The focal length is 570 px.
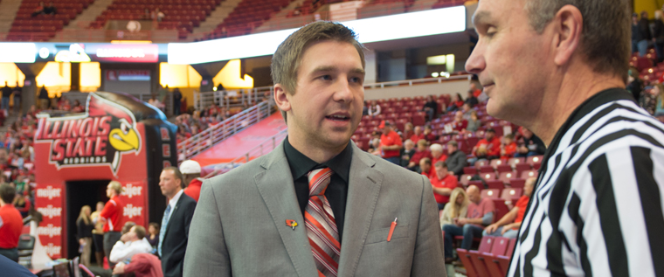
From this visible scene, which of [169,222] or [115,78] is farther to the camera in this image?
[115,78]

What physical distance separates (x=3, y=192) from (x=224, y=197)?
5.46 metres

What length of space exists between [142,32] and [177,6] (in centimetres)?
332

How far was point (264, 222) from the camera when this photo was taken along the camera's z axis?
4.54 feet

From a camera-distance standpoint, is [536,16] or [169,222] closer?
[536,16]

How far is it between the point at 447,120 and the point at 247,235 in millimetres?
12669

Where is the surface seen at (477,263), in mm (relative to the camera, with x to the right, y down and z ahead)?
(1543, 1325, 5969)

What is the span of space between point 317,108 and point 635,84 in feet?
21.4

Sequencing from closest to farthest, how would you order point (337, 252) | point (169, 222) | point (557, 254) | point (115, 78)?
point (557, 254) < point (337, 252) < point (169, 222) < point (115, 78)

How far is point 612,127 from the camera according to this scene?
69cm

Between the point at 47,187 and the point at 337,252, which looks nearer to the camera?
the point at 337,252

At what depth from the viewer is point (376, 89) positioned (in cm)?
1956

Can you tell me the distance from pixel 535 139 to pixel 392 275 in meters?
8.03

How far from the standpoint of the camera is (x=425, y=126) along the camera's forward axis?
13201 millimetres

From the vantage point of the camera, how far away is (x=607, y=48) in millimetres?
822

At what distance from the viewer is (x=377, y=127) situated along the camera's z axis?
15.2 meters

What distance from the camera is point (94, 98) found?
1028 centimetres

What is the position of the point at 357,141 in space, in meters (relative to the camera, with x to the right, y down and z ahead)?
(0.64, 0.09, 13.99)

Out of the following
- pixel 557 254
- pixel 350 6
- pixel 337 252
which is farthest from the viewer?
pixel 350 6

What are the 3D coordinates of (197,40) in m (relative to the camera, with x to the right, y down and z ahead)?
(-5.19, -3.79, 22.69)

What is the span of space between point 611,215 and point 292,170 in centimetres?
98

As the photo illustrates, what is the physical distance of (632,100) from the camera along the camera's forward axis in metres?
0.78

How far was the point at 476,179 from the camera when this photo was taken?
8.56 meters
